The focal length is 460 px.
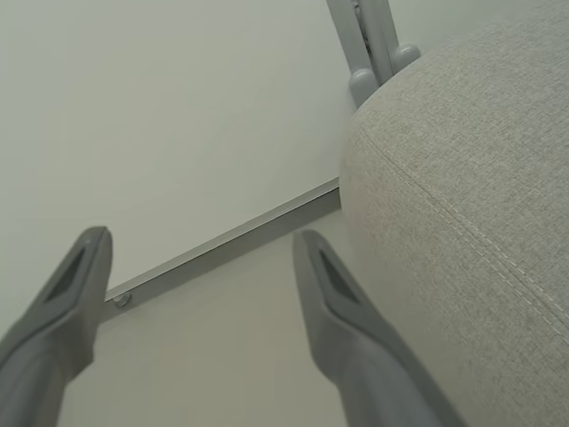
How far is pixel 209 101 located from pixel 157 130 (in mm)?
87

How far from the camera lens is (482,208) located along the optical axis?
28.9 cm

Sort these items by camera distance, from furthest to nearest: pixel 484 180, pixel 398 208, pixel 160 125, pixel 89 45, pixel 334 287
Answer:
pixel 160 125
pixel 89 45
pixel 398 208
pixel 484 180
pixel 334 287

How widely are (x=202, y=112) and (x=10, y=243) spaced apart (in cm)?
38.0

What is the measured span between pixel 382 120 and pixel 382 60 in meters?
0.32

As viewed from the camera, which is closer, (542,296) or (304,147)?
(542,296)

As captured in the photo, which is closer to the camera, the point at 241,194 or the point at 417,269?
the point at 417,269

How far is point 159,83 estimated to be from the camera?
61.0 centimetres

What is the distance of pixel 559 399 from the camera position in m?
0.23

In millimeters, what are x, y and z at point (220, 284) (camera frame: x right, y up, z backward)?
(-110, -124, -793)

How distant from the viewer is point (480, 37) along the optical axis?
1.279 feet

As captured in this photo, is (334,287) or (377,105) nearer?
(334,287)

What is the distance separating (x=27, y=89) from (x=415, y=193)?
20.10 inches

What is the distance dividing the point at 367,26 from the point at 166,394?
597mm

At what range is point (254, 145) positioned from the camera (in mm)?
699

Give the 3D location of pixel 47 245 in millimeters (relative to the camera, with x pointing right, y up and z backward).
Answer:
(-386, -54, -692)

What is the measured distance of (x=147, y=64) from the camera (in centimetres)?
59.3

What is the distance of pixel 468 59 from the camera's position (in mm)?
375

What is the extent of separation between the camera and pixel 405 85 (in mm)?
402

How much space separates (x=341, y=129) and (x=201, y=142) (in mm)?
214

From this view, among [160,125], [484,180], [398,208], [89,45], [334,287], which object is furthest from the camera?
[160,125]

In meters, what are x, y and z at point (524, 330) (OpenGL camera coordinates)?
(0.115, -0.057, -0.250)

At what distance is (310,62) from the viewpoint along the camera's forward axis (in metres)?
0.66
